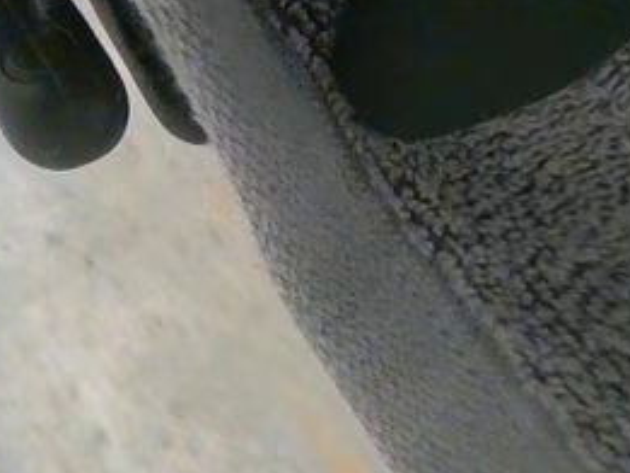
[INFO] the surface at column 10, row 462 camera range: 63.6 cm
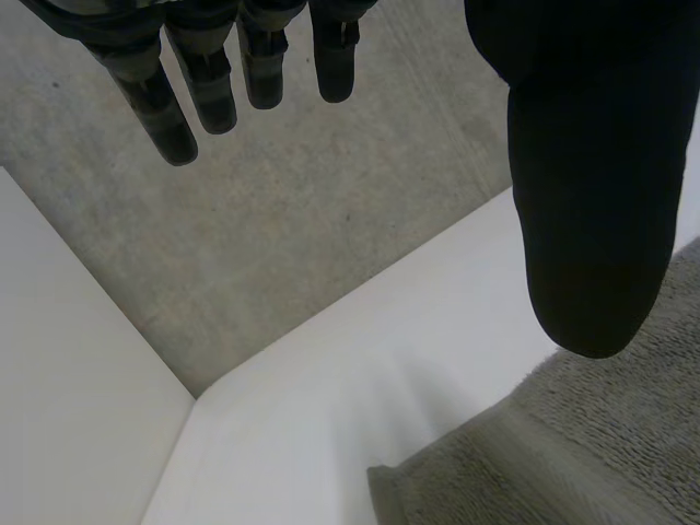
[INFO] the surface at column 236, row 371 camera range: 65.6 cm
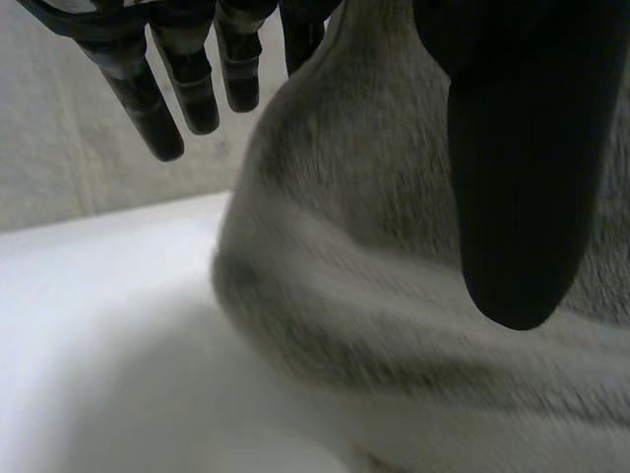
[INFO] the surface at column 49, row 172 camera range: 50.0 cm
